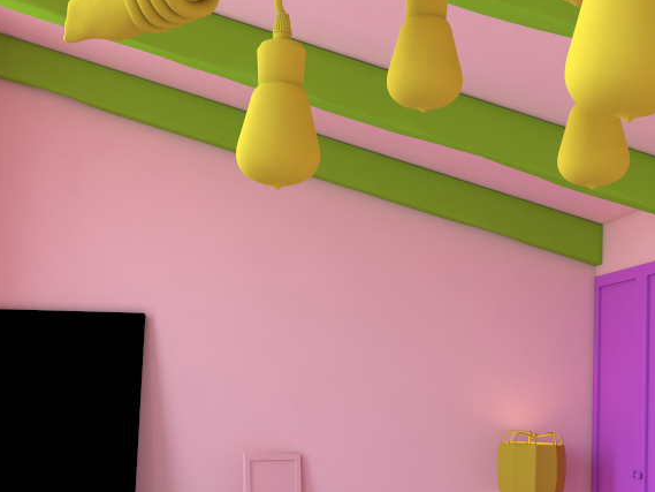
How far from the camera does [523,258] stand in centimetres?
726

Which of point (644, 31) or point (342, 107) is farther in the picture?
point (342, 107)

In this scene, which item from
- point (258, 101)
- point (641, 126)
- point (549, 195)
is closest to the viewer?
point (258, 101)

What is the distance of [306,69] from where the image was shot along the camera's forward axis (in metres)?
5.36

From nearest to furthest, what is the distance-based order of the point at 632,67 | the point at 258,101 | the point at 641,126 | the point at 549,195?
the point at 632,67, the point at 258,101, the point at 641,126, the point at 549,195

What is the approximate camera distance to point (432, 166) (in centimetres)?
704

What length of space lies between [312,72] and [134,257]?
2.29 metres

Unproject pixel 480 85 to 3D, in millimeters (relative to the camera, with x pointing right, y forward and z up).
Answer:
(772, 5223, 803)

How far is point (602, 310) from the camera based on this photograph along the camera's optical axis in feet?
23.5

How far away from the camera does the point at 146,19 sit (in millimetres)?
1408

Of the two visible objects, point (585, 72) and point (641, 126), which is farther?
point (641, 126)

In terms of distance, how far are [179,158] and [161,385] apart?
1569mm

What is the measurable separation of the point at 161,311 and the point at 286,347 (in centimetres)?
89

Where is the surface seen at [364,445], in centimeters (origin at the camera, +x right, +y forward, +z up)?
(26, 699, -138)

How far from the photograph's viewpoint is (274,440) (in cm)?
694

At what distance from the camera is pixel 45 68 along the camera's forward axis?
22.9 feet

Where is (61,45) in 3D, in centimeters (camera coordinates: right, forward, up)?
(-175, 683, 131)

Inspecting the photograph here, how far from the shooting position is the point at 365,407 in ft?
23.1

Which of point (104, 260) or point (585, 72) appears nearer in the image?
point (585, 72)

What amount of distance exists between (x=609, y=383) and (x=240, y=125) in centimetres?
308

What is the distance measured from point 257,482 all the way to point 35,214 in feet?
7.74

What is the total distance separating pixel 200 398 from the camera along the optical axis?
6.93 meters

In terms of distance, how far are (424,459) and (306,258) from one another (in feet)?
5.30
